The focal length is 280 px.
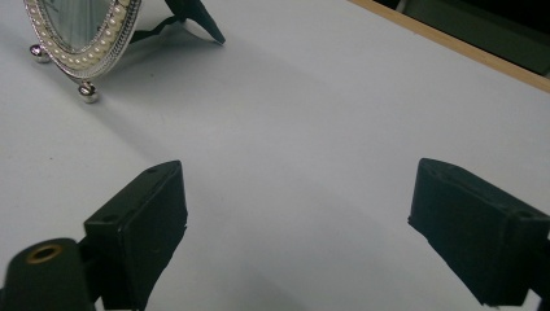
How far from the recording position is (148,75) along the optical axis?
0.693 ft

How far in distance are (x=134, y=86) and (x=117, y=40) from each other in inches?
2.00

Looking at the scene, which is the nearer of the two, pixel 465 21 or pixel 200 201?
pixel 200 201

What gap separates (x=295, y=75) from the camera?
247mm

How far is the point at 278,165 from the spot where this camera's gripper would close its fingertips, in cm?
7.1

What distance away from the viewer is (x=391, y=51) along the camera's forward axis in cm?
31.2

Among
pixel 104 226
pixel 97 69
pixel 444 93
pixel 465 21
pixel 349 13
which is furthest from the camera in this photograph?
pixel 465 21

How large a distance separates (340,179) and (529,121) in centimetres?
23.4

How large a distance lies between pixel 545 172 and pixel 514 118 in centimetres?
6.8

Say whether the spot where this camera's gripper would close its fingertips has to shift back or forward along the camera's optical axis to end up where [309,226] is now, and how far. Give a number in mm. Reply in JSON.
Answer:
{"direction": "forward", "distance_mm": 48}

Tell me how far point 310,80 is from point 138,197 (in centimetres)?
20.3

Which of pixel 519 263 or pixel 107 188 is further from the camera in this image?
pixel 107 188

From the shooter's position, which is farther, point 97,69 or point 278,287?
point 97,69

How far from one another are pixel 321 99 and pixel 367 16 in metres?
0.20

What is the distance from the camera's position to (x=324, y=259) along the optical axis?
0.15 metres

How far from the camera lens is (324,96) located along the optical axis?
0.24 meters

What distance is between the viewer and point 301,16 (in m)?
0.32

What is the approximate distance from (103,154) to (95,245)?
0.396 ft

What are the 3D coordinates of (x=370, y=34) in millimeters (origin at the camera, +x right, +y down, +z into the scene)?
(113, -143, 328)

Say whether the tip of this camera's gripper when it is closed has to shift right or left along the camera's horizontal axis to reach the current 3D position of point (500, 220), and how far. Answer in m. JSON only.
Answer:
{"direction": "right", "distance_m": 0.044}

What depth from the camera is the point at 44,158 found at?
155mm

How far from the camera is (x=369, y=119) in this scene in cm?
23.0

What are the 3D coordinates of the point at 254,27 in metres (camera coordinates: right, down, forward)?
(-0.019, -0.130, 0.284)

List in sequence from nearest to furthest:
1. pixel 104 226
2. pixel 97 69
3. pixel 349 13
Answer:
1. pixel 104 226
2. pixel 97 69
3. pixel 349 13

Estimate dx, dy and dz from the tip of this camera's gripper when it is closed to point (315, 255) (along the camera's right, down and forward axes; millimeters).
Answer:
(13, 45, 38)

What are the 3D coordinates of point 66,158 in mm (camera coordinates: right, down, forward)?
(-117, 1, 157)

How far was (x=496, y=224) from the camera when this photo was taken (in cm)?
6.6
